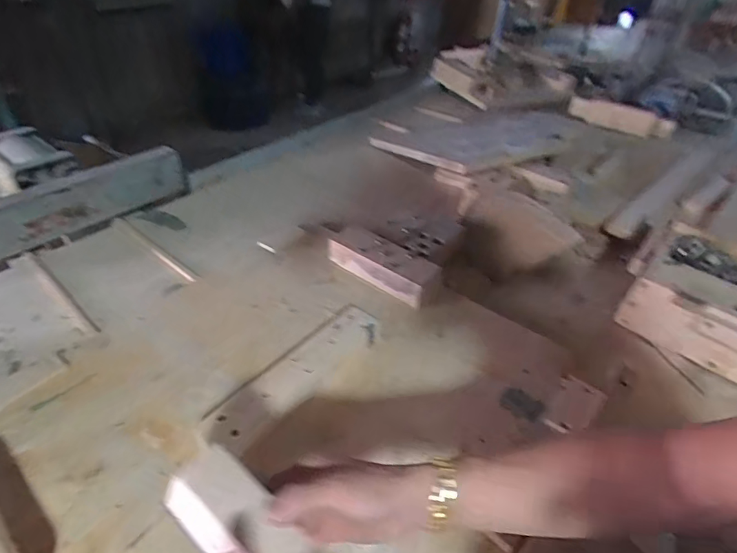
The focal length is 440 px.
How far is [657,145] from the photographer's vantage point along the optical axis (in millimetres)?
1243

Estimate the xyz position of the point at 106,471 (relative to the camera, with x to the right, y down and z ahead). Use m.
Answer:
(-0.324, 0.240, 0.523)

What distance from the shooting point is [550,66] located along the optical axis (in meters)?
1.49

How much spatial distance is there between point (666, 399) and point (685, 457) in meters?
0.41

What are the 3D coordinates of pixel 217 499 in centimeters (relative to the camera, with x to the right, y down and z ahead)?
(-10.7, 15.8, 30.7)

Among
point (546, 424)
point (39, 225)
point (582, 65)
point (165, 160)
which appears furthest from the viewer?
point (582, 65)

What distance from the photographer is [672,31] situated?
158.3 centimetres

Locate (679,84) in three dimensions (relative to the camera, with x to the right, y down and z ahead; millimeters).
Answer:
(927, -575, 1408)

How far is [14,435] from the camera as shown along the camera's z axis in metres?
0.55

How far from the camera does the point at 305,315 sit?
2.501 feet

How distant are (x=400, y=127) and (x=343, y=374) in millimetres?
1019

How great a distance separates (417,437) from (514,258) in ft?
1.40

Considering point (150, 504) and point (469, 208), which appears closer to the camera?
point (150, 504)

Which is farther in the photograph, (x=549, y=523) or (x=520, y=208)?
(x=520, y=208)

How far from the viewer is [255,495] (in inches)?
12.52

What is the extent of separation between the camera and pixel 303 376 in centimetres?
60.9

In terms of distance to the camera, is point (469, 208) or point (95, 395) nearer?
point (95, 395)

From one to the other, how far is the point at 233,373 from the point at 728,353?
2.284 ft

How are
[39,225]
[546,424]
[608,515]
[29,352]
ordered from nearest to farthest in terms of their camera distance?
1. [608,515]
2. [546,424]
3. [29,352]
4. [39,225]

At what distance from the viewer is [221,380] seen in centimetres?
63.9

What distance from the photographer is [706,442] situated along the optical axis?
0.33 m

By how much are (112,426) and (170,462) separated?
105 mm

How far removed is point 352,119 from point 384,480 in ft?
3.63
